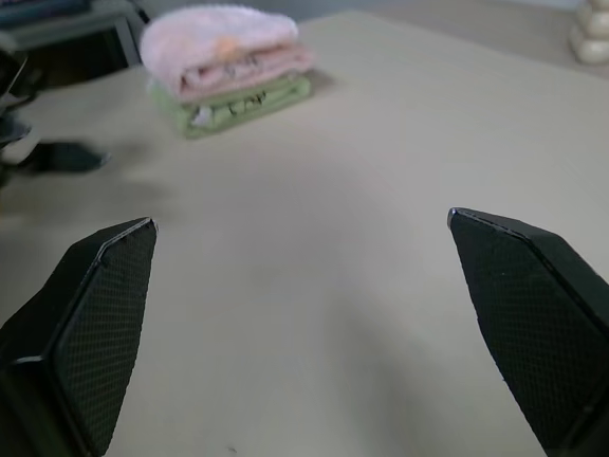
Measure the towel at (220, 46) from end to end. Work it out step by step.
Real size ≈ 16.3 cm
Endpoints: (146, 67), (296, 26)
Apparent size = √((296 - 146)² + (67 - 26)²) = 156 px
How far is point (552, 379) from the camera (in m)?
0.066
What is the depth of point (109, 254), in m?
0.073
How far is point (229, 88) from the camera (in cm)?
43.7
